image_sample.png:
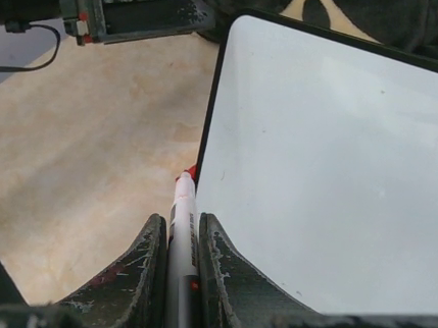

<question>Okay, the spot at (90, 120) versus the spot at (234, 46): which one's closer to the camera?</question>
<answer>The spot at (234, 46).</answer>
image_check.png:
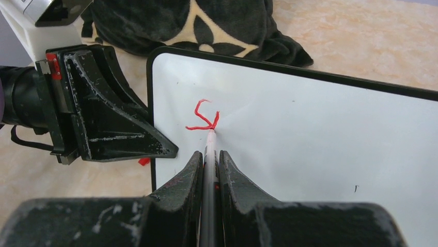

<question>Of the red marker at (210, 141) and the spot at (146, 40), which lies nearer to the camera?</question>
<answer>The red marker at (210, 141).</answer>
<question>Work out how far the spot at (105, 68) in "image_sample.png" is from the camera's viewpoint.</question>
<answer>62.8 cm.</answer>
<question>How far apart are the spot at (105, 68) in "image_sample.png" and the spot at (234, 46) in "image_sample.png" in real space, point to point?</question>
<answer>36.0 cm.</answer>
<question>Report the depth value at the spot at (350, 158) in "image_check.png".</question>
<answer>16.4 cm.</answer>
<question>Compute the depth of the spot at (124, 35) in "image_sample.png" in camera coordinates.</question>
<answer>27.9 cm.</answer>
